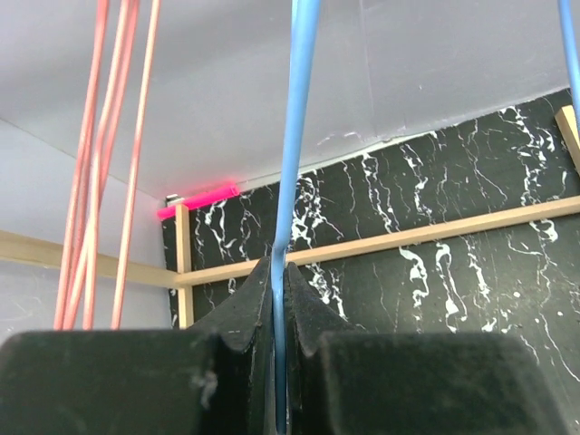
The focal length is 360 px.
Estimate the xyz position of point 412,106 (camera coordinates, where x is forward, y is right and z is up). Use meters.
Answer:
(0.500, 0.183, 0.160)

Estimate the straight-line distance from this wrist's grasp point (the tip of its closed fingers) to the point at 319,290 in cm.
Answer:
39.1

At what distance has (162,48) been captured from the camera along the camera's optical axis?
0.355 metres

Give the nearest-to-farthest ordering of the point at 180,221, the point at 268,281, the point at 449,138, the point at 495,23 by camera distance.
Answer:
the point at 268,281, the point at 495,23, the point at 449,138, the point at 180,221

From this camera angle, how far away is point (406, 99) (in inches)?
19.05

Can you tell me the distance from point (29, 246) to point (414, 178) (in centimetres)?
48.5

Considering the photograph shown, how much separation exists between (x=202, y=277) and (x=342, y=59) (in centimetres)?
35.9

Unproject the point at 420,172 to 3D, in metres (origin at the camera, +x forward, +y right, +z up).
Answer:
(0.528, 0.205, 0.070)

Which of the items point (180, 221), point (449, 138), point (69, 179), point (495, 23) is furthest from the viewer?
point (180, 221)

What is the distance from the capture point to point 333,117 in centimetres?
50.3

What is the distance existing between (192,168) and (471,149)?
42.5 centimetres

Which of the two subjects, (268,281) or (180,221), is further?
(180,221)

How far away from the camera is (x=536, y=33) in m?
0.408

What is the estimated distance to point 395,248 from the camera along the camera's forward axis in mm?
511

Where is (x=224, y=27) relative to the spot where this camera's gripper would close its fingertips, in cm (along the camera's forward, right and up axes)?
(19.6, -5.6, 20.7)

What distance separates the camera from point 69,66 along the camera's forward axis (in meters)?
0.355

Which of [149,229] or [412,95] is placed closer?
[412,95]

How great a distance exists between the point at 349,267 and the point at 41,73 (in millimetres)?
439

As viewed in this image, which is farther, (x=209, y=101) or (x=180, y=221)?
(x=180, y=221)

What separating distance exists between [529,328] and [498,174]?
207 mm

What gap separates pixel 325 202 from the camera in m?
0.561

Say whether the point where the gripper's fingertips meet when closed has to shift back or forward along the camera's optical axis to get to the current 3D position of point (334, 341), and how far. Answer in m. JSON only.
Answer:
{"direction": "back", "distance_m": 0.117}

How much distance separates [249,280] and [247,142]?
0.439 metres

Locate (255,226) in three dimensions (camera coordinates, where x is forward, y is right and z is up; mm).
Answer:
(587, -47, -10)

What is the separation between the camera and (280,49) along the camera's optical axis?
0.380 metres

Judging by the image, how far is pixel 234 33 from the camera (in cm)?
35.2

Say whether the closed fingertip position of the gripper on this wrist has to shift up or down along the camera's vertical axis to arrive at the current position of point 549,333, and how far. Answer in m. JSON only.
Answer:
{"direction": "down", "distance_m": 0.120}
